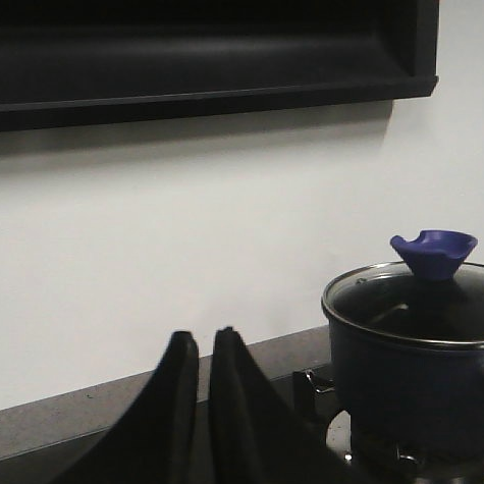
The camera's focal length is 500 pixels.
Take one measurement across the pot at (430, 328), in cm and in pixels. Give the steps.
Physical size: about 16.6 cm
Opposite edges: (426, 231), (426, 450)
Size in pixels = 450 - 231 = 219 px
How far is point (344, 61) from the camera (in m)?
0.601
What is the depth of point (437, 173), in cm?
73.2
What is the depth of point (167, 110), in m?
0.510
